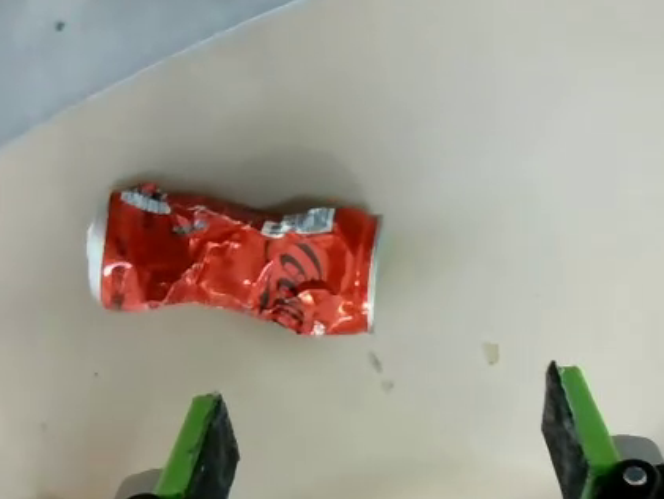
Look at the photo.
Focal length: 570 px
Q1. Need depth of the red can @ (232, 283) from the camera.
(a) 23.0 centimetres
(b) 14.7 centimetres
(c) 36.0 centimetres
A1. (a) 23.0 centimetres

Q2. Identify the one closer to the camera: point (128, 384) or point (317, 225).
(a) point (128, 384)
(b) point (317, 225)
A2. (b) point (317, 225)

Q3. Compute the depth of point (625, 232) in camera coordinates.
(a) 13.0 centimetres
(b) 26.3 centimetres
A3. (b) 26.3 centimetres

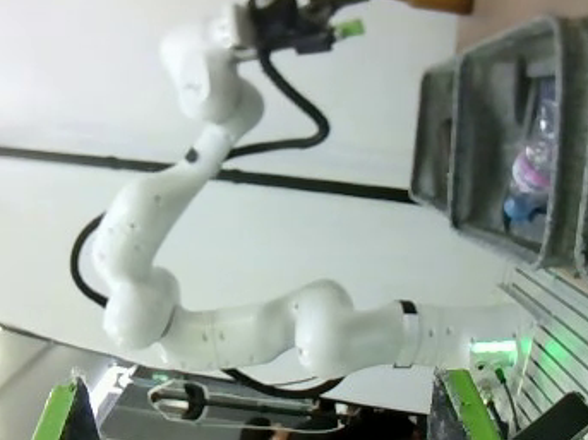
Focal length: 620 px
Q4. Need depth of point (33, 148) from the camera.
(a) 38.9 centimetres
(b) 155.7 centimetres
(c) 311.4 centimetres
(d) 77.9 centimetres
A4. (b) 155.7 centimetres

Q5. Identify the one closer to the camera: point (146, 57) or point (143, 317).
(a) point (143, 317)
(b) point (146, 57)
A5. (a) point (143, 317)

Q6. Compute the depth of point (516, 375) in camera coordinates.
(a) 180.7 centimetres
(b) 99.9 centimetres
A6. (b) 99.9 centimetres

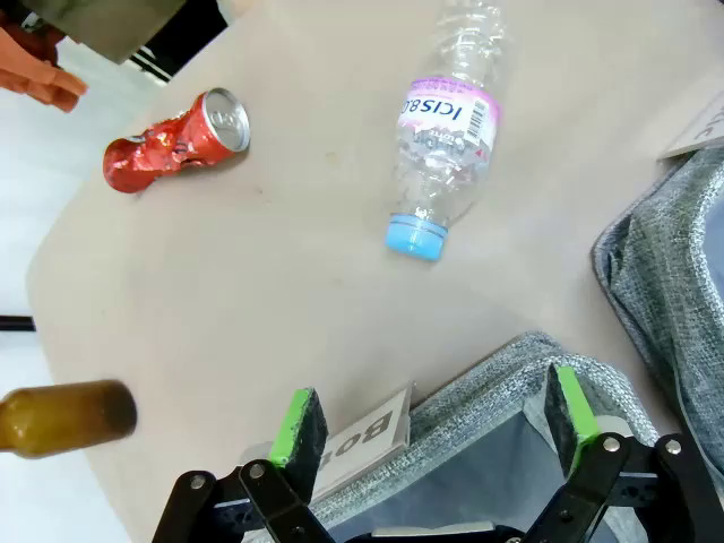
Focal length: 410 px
Q7. Need depth of the red can @ (175, 141) from the camera.
(a) 2.5 centimetres
(b) 12.1 centimetres
(c) 5.5 centimetres
(d) 26.7 centimetres
A7. (d) 26.7 centimetres

Q8. Identify the one closer to the camera: point (196, 132) or point (628, 328).
(a) point (628, 328)
(b) point (196, 132)
A8. (a) point (628, 328)

Q9. Compute the depth of point (701, 129) in camera coordinates.
(a) 10.1 centimetres
(b) 18.7 centimetres
A9. (b) 18.7 centimetres

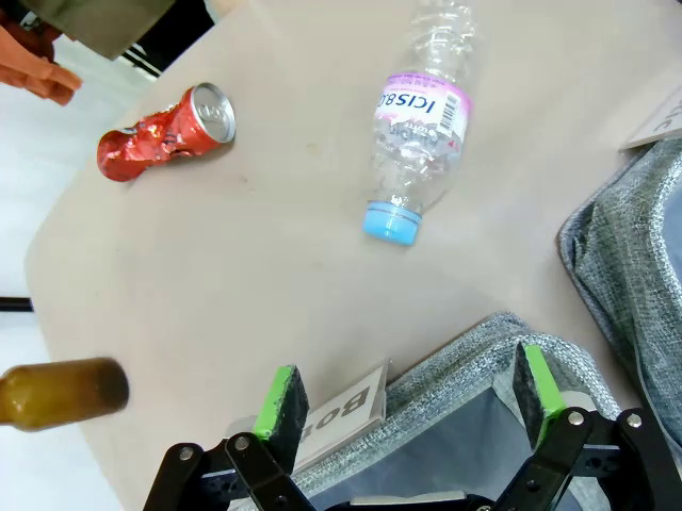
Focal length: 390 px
Q10. Need depth of the plastic bottle @ (421, 117) from the camera.
(a) 19.8 centimetres
(b) 13.5 centimetres
(c) 9.2 centimetres
(d) 6.3 centimetres
A10. (a) 19.8 centimetres

Q11. Identify the one closer to the camera: point (147, 31) or point (299, 367).
(a) point (147, 31)
(b) point (299, 367)
A11. (b) point (299, 367)

Q12. Compute the depth of point (135, 254) in camera coordinates.
(a) 31.3 centimetres
(b) 11.6 centimetres
(c) 19.0 centimetres
A12. (a) 31.3 centimetres

